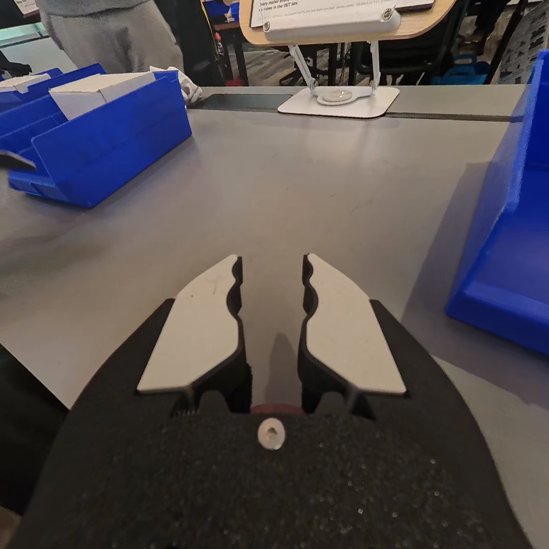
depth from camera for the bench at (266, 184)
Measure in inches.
Approx. 13.2 in
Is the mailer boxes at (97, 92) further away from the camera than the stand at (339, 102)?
No
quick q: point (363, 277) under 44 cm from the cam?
Yes
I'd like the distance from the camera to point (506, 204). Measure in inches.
Approx. 4.2 in
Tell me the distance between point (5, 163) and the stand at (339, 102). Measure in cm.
Approx. 53.5 cm
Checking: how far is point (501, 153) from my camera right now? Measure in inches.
Approx. 8.1 in
